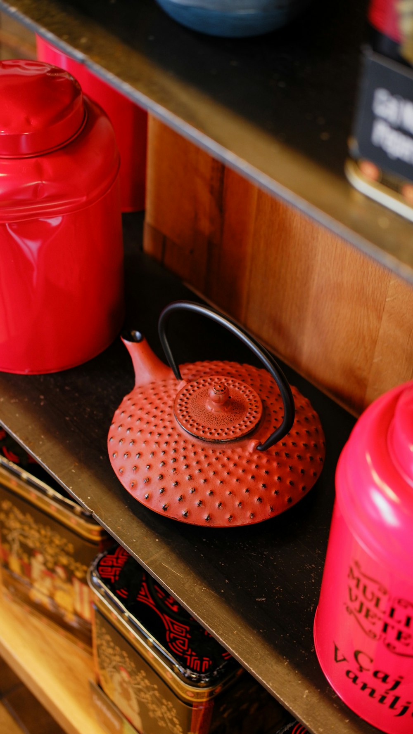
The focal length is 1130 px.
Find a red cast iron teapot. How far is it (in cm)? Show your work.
Position in the image: (214, 435)
Opposite edges: (128, 395), (313, 481)
Size in pixels = √((313 - 128)² + (481 - 395)²) = 204 px
Actual size ≈ 14.3 cm
Distance = focal length · actual size / size in pixels = 1130 · 14.3 / 204 = 79.2 cm
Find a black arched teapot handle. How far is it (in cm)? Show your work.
Position in the image: (249, 343)
Opposite edges: (173, 302), (295, 414)
Size in pixels = √((295 - 173)² + (414 - 302)²) = 166 px
Actual size ≈ 11.2 cm
Distance = focal length · actual size / size in pixels = 1130 · 11.2 / 166 = 76.2 cm
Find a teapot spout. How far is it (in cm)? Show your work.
Position in the image: (145, 359)
Opposite edges: (128, 333), (158, 379)
Size in pixels = √((158 - 128)² + (379 - 333)²) = 55 px
Actual size ≈ 4.2 cm
Distance = focal length · actual size / size in pixels = 1130 · 4.2 / 55 = 86.3 cm
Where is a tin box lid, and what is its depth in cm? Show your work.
Position in the image: (161, 621)
Opposite edges: (98, 558), (223, 683)
Size in pixels = √((223 - 98)² + (683 - 558)²) = 177 px
Actual size ≈ 13.6 cm
Distance = focal length · actual size / size in pixels = 1130 · 13.6 / 177 = 86.8 cm
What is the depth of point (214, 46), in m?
0.659
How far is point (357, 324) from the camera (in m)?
0.868
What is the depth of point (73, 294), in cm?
86.8
